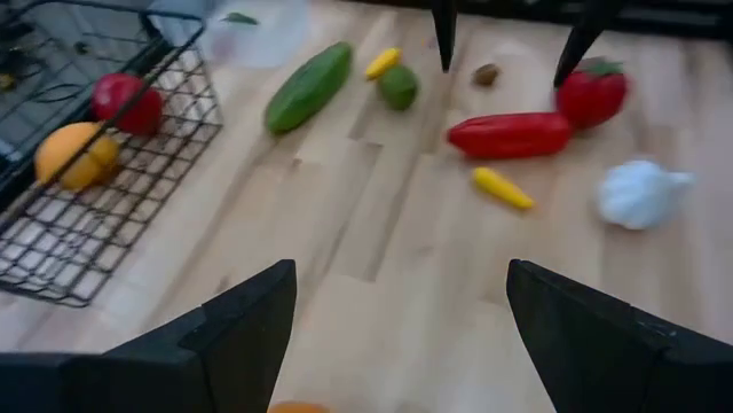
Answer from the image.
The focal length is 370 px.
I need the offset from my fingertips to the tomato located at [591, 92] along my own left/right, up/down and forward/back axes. Right by 20.5 cm / up by 4.1 cm / forward by 28.0 cm.
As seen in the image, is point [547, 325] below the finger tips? Yes.
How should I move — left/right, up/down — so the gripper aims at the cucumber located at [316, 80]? Left by 7.3 cm / up by 4.9 cm.
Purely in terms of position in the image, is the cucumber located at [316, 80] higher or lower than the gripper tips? Higher.
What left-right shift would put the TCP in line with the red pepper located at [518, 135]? Right by 13.6 cm.
